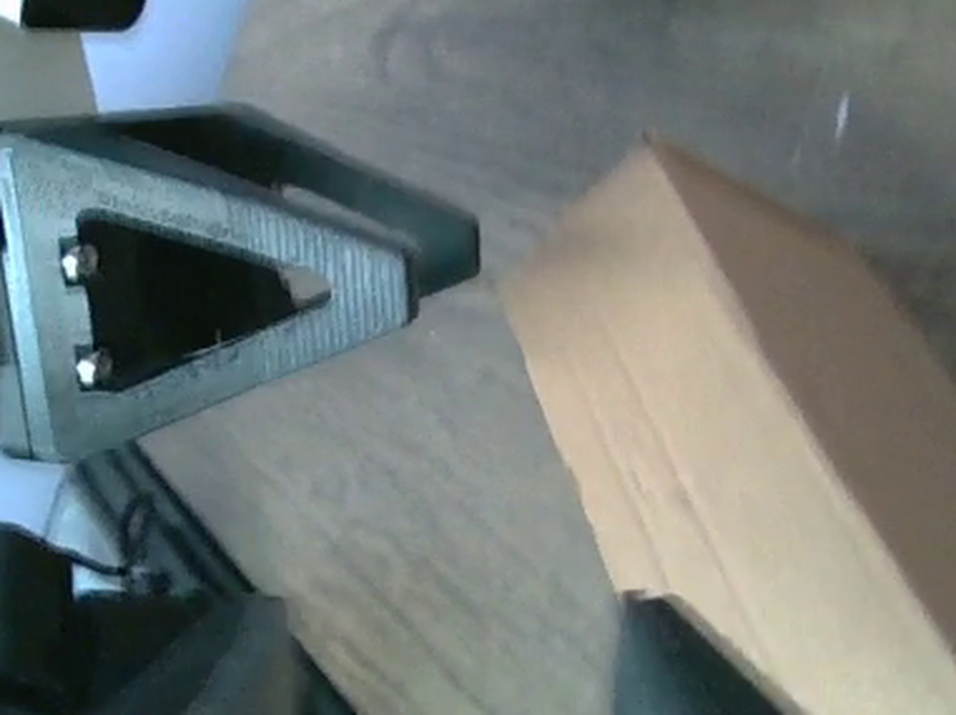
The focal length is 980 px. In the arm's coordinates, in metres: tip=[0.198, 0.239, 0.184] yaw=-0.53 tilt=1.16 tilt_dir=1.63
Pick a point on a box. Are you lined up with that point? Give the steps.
Box: pixel (784, 467)
Spot straight below the gripper: (905, 685)
Error right in the image ≈ -0.014 m
Error up in the image ≈ 0.035 m
Image right, in the arm's axes = (cos(yaw), sin(yaw)) = (cos(-0.53), sin(-0.53)) = (0.863, -0.506)
Image up, in the arm's axes = (-sin(yaw), cos(yaw)) = (0.506, 0.863)
Move = error right × image right + error up × image up = -0.014 × (0.863, -0.506) + 0.035 × (0.506, 0.863) = (0.006, 0.037) m
Goal = tip + move = (0.198, 0.239) + (0.006, 0.037) = (0.204, 0.276) m
Distance to move = √(0.006² + 0.037²) = 0.037 m
Lined up (within 0.02 m)? 0.037 ≥ 0.02, so no
